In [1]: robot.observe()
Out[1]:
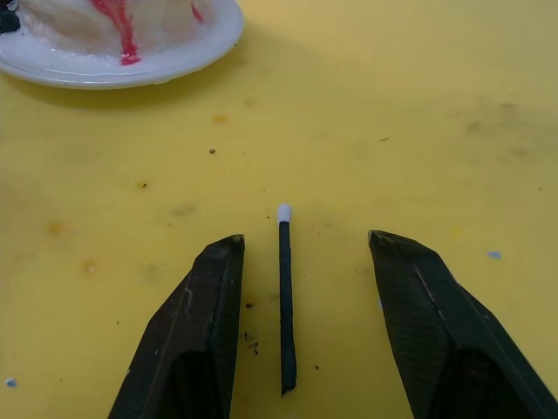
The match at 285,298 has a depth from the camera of 10 cm.
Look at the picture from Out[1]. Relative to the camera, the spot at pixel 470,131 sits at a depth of 16 cm.
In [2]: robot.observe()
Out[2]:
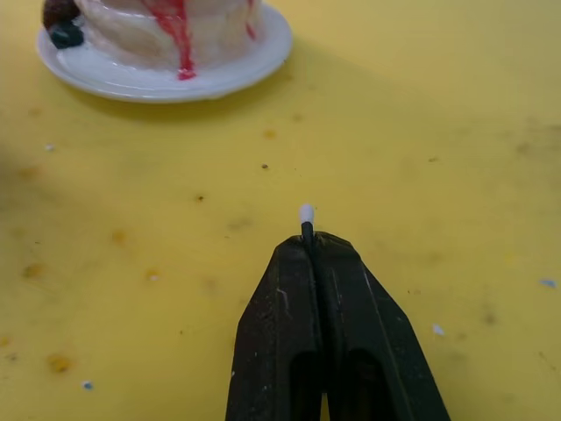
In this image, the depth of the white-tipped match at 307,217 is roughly 12 cm.
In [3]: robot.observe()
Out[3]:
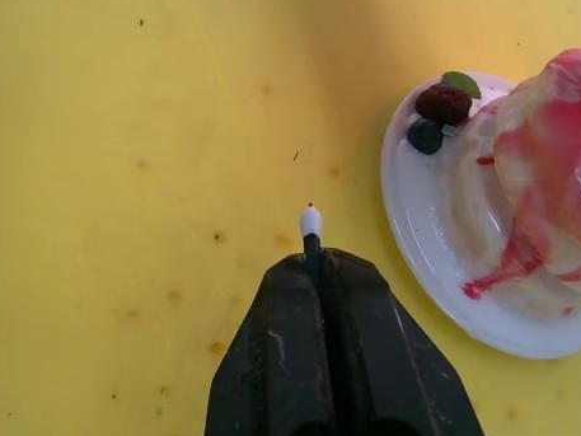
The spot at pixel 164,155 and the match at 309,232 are 8 cm apart.
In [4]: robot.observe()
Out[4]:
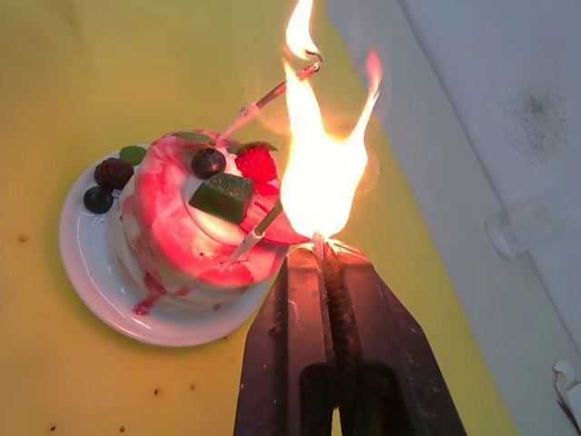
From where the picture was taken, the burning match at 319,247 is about 9 cm away.
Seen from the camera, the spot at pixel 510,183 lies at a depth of 59 cm.
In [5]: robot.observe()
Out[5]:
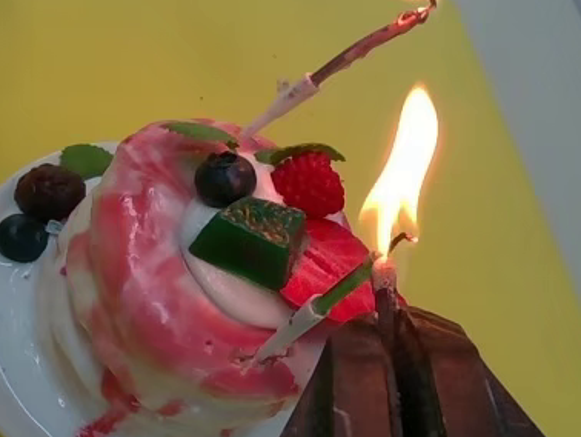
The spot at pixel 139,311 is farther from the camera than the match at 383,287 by 4 cm.
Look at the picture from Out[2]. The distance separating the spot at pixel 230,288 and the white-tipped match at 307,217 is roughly 4 cm.
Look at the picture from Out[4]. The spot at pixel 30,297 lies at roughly 17 cm from the camera.
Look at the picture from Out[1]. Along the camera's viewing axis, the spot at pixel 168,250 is 11 cm out.
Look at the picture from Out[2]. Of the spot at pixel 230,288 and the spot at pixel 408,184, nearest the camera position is the spot at pixel 230,288.
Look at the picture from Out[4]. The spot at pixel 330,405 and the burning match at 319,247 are 4 cm apart.
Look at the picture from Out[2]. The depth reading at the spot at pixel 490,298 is 11 cm.
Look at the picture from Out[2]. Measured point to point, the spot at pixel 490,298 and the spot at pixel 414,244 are 3 cm apart.
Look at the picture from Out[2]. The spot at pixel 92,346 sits 9 cm from the camera.
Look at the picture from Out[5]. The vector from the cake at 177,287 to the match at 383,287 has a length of 6 cm.
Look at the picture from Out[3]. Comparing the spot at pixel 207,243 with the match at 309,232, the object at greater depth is the spot at pixel 207,243.
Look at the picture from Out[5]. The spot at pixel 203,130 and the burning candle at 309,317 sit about 6 cm from each other.
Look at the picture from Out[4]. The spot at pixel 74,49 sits 23 cm from the camera.
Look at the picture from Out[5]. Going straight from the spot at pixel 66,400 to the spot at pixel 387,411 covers 13 cm.
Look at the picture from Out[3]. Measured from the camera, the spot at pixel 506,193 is 16 cm away.
